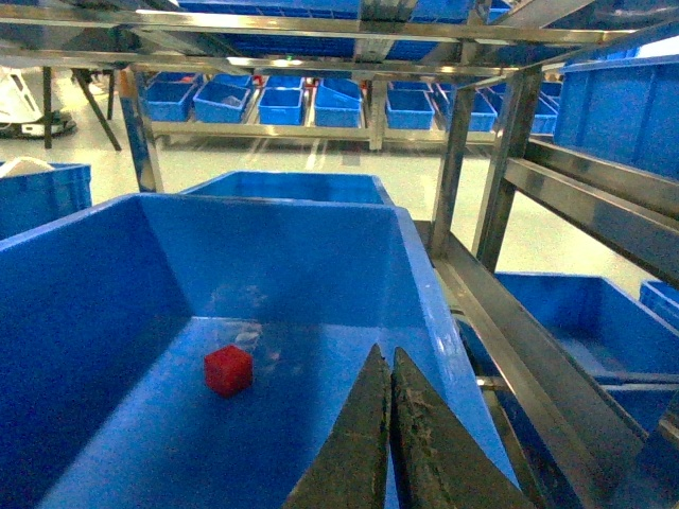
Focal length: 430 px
How far is point (4,409) from where the picture was taken, in centimeters?
About 34.0 cm from the camera.
depth of point (495,287)
In centimeters, please.
Close to 67.3 cm.
So how far away from us is point (384,411) in this picture, in centimeters?
Its depth is about 7.7 cm.
I wonder if point (559,356) is further away from the camera than point (142,468). Return a boolean.
True
I'd like the distance from the camera to the magnetic block @ (229,371). In centimeters, please.
The depth is 42.1 cm.
In terms of distance to the camera, which is greater: point (396,391) or point (335,181)?
Looks like point (335,181).
